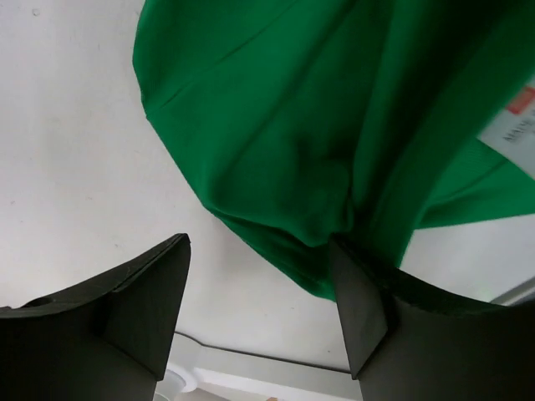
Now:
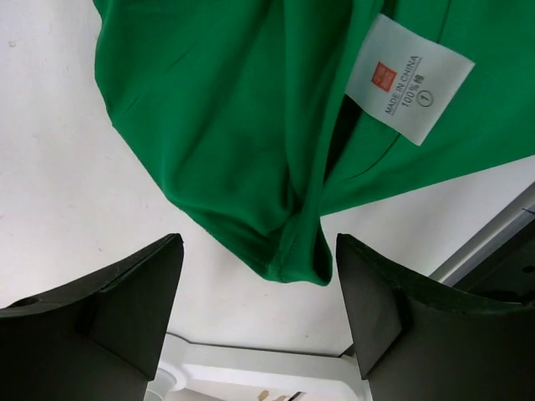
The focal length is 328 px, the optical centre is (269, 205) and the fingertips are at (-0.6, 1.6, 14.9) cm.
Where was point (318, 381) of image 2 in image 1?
[334, 397]
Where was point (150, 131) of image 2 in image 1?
[192, 128]
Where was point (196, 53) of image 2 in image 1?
[262, 42]
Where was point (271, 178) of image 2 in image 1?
[330, 189]
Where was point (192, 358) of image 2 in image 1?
[204, 362]
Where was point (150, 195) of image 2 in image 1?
[179, 196]
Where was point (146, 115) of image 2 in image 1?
[189, 110]
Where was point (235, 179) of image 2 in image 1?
[285, 187]
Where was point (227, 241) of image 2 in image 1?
[268, 253]
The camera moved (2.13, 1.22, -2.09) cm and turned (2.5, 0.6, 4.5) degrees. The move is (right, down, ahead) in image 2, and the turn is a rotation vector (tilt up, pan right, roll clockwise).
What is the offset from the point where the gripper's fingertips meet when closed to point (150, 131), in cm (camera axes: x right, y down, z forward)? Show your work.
In image 1: (192, 128)
Lens distortion: small
Corrected for the turn = (192, 128) rotated by (-2.5, -0.6, -4.5) degrees = (184, 149)
Disparity in x = 184 − 150 = 34 px
Pixels from centre = 184 − 269 = -85 px
Depth = (focal length × move right − pixels from centre × move ahead) / disparity = (328 × 2.13 − (-85) × (-2.09)) / 34 = (698.64 − 177.65) / 34 = 520.99 / 34 = 15.3 cm
Right of the camera = (x − centre x) × depth / focal length = (150 − 269) × 15.3 / 328 = -5.6 cm
Down from the camera = (y − centre y) × depth / focal length = (131 − 205) × 15.3 / 328 = -3.5 cm
From the fingertips = (right, down, depth) − fingertips = (-5.6, -3.5, 15.3) − (-0.6, 1.6, 14.9) = (-5.0, -5.1, 0.4) cm
Would the fingertips close on that exact spot? no
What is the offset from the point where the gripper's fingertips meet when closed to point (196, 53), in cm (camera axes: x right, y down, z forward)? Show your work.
In image 1: (262, 42)
Lens distortion: small
Corrected for the turn = (262, 42) rotated by (-2.5, -0.6, -4.5) degrees = (247, 61)
Disparity in x = 247 − 196 = 51 px
Pixels from centre = 247 − 269 = -22 px
Depth = (focal length × move right − pixels from centre × move ahead) / disparity = (328 × 2.13 − (-22) × (-2.09)) / 51 = (698.64 − 45.98) / 51 = 652.66 / 51 = 12.8 cm
Right of the camera = (x − centre x) × depth / focal length = (196 − 269) × 12.8 / 328 = -2.8 cm
Down from the camera = (y − centre y) × depth / focal length = (53 − 205) × 12.8 / 328 = -5.9 cm
From the fingertips = (right, down, depth) − fingertips = (-2.8, -5.9, 12.8) − (-0.6, 1.6, 14.9) = (-2.2, -7.5, -2.1) cm
Would the fingertips close on that exact spot? no
